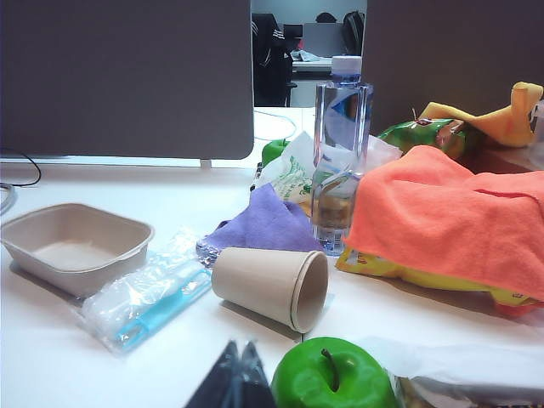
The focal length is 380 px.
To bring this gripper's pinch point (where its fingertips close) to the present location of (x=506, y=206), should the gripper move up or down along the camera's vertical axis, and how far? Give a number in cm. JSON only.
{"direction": "up", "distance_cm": 4.3}

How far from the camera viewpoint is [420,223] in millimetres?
379

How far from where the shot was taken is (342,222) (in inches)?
17.36

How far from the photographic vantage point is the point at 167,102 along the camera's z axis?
2.205ft

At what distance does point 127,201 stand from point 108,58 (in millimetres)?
242

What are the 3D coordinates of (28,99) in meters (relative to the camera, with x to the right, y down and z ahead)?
(-0.442, -0.188, 0.684)

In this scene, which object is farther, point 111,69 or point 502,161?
point 111,69

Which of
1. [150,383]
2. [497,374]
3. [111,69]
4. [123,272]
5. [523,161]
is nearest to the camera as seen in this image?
[497,374]

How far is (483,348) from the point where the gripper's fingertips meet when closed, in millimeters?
200

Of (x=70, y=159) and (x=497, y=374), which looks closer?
(x=497, y=374)

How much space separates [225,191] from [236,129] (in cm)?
12.5

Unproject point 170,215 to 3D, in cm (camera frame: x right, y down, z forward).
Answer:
(-15.9, 1.4, 57.0)

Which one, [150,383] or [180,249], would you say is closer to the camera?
[150,383]

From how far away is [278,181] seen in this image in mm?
514

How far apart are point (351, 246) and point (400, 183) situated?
0.283 ft

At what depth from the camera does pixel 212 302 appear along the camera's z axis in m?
0.381

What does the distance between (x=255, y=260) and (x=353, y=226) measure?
13.6 cm

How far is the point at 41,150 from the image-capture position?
28.75 inches

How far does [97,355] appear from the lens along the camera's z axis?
1.053 ft

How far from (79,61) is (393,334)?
63.8 cm

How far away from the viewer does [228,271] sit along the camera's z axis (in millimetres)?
351

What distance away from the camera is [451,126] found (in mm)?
544

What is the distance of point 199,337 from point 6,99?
0.621m

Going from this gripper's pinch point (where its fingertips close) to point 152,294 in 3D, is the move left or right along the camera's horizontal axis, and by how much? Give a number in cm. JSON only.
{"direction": "left", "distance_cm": 10.5}

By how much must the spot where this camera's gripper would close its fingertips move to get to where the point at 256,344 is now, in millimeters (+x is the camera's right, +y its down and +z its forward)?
(-8, 75, 216)

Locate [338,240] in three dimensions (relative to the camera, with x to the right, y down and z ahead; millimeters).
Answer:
(71, 40, 448)

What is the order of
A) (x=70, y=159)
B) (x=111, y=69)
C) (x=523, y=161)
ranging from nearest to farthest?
(x=523, y=161)
(x=111, y=69)
(x=70, y=159)
